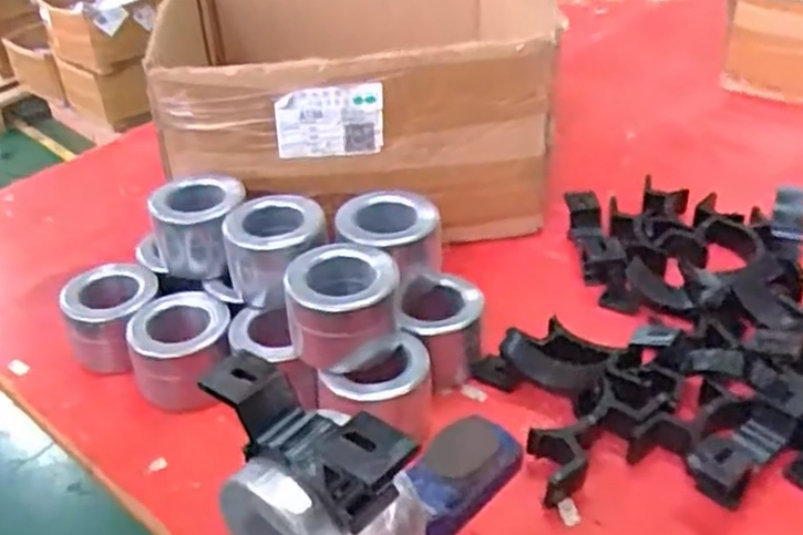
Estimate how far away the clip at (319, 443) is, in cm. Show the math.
Edge pixels: (202, 379), (394, 488)
Actual size ~ 8.6 cm
Size in pixels = sqrt((394 - 202)**2 + (488 - 379)**2) = 221 px
Focal length ~ 840 px
Distance from the camera = focal length * actual size / size in pixels = 840 * 8.6 / 221 = 32.7 cm
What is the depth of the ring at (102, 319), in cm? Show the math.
Edge pixels: (109, 263), (109, 375)
Actual size ~ 8.4 cm
Size in pixels = 375 - 263 = 112 px
Distance from the camera = focal length * actual size / size in pixels = 840 * 8.4 / 112 = 63.0 cm
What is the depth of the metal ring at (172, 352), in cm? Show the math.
Edge pixels: (180, 292), (180, 412)
Actual size ~ 8.4 cm
Size in pixels = 412 - 292 = 120 px
Distance from the camera = focal length * actual size / size in pixels = 840 * 8.4 / 120 = 58.8 cm
